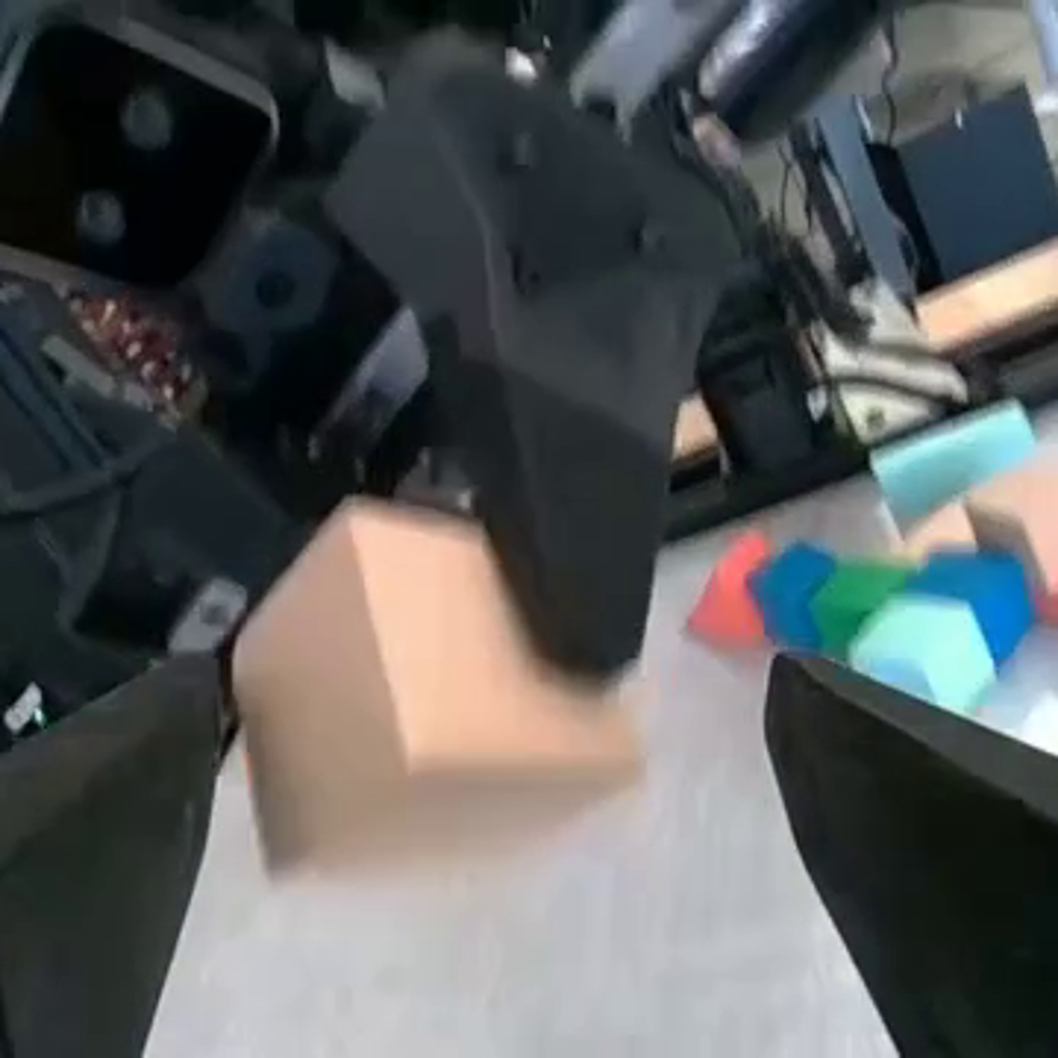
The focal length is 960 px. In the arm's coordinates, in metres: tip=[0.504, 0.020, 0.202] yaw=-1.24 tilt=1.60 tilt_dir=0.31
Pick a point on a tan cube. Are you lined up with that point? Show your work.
Tan cube: pixel (433, 747)
Where the gripper would land if it went straight down: (501, 687)
Offset right in the picture ~ -0.006 m
Offset up in the picture ~ -0.017 m
Picture right, in the arm's axes = (cos(yaw), sin(yaw)) = (cos(-1.24), sin(-1.24)) = (0.325, -0.946)
Picture up, in the arm's axes = (-sin(yaw), cos(yaw)) = (0.946, 0.325)
Move = offset right * picture right + offset up * picture up = -0.006 * (0.325, -0.946) + (-0.017) * (0.946, 0.325) = (-0.018, 0.000) m
New position = tip + move = (0.504, 0.020) + (-0.018, 0.000) = (0.486, 0.020) m
Distance to move = sqrt((-0.018)**2 + 0.000**2) = 0.018 m
Lined up (within 0.02 m)? 0.018 < 0.02, so yes
